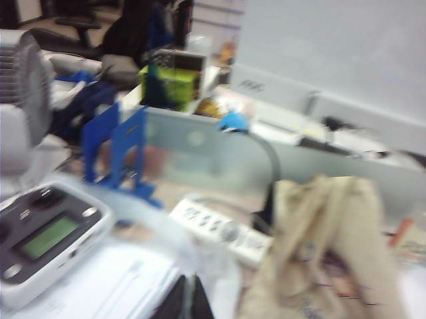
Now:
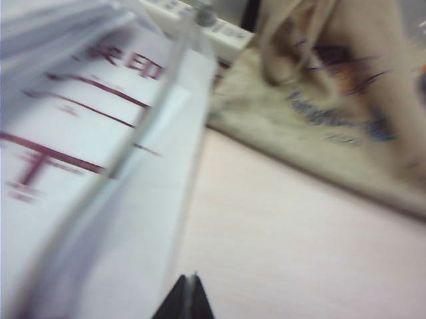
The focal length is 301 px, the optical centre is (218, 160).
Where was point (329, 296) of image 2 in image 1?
out of view
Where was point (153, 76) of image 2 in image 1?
out of view
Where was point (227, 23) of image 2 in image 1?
[248, 232]
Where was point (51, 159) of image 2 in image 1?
out of view
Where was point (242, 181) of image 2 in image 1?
out of view
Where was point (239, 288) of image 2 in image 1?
out of view
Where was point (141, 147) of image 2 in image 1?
out of view
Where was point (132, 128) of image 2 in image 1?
out of view
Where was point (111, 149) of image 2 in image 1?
out of view
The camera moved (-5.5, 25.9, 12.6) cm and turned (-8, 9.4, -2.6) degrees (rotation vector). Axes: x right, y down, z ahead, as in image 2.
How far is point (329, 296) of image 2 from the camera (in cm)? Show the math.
Same point in image 1: out of view, so can't triangulate
Depth by eye ≈ 22.7 cm
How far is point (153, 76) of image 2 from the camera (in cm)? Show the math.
Same point in image 1: out of view, so can't triangulate
Depth by eye ≈ 30.9 cm
